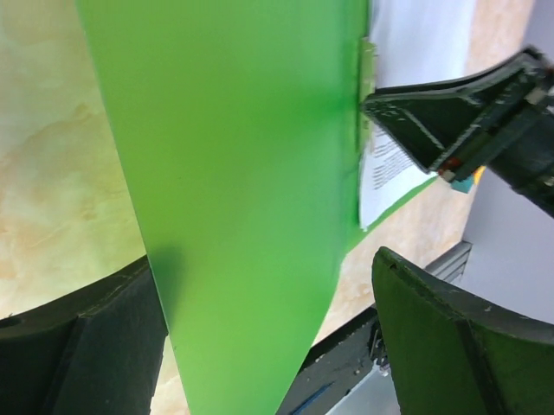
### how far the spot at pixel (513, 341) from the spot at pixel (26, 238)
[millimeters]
193 mm

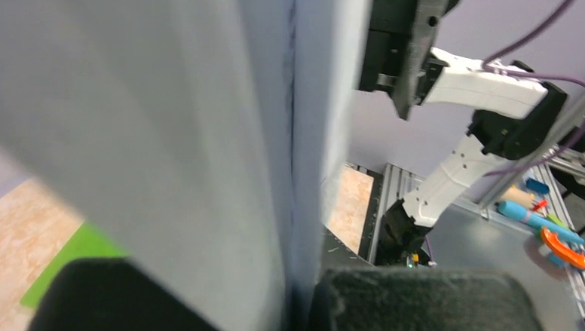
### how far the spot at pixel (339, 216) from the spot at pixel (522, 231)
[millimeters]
555 mm

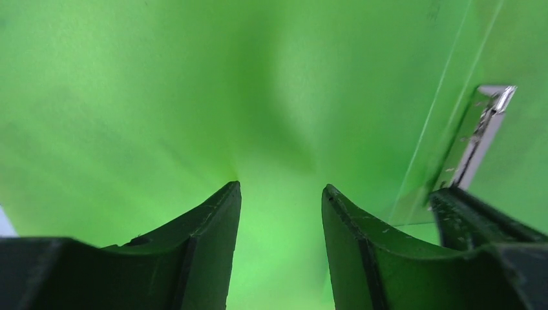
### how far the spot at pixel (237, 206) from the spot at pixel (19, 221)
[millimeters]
126 mm

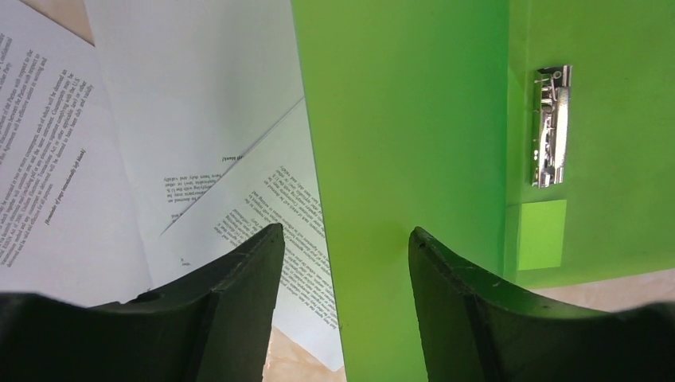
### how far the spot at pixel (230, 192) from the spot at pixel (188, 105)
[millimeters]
72 mm

